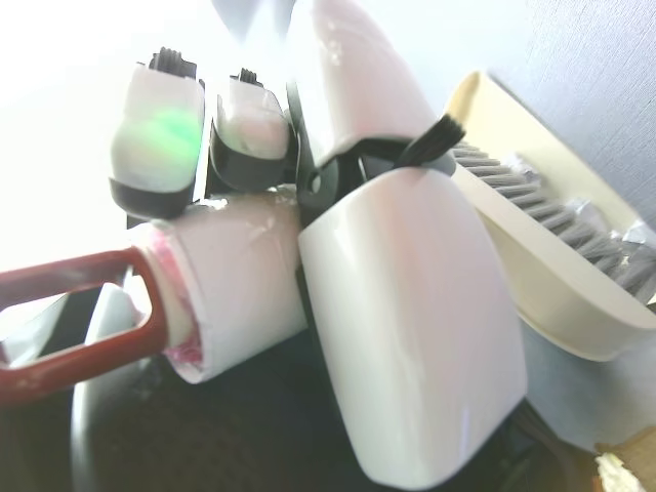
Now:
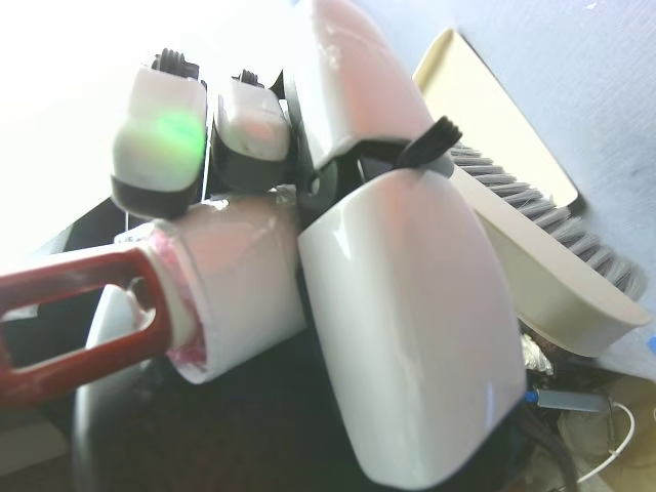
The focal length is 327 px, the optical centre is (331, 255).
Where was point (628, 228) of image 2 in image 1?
out of view
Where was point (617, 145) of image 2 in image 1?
out of view
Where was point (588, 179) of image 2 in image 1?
out of view
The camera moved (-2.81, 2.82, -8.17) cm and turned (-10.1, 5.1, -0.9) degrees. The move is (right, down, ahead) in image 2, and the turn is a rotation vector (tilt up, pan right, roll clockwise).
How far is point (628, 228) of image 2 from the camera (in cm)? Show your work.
Match in image 1: out of view, so can't triangulate
Depth by eye ≈ 23.5 cm
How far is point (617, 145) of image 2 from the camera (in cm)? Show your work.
Match in image 1: out of view, so can't triangulate
Depth by eye ≈ 20.4 cm
